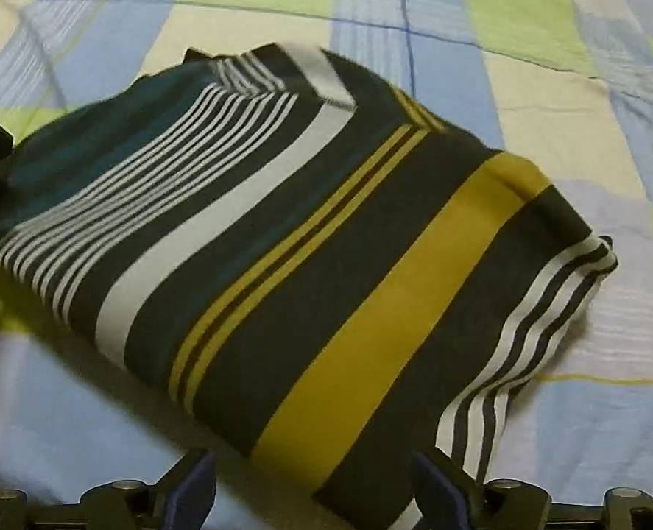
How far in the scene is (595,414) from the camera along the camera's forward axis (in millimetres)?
254

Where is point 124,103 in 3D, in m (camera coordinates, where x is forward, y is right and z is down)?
(0.296, -0.116, -0.097)

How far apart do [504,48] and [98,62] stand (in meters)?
0.31

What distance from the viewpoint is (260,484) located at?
218 mm

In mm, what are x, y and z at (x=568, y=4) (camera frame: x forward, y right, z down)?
(505, 261, -288)

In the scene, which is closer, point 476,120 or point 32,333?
point 32,333

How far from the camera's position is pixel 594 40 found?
0.47m

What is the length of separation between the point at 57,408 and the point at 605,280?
0.31 meters

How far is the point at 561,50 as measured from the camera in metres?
0.44

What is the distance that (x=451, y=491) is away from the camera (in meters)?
0.09

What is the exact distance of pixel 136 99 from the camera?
29.9cm

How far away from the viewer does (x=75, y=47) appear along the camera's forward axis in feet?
1.09

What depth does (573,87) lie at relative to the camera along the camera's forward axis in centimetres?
41.0

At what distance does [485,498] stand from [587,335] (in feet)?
0.73

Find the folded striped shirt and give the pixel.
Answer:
(311, 245)

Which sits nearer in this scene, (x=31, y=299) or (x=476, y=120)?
(x=31, y=299)

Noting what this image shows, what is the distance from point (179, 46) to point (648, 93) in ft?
1.38
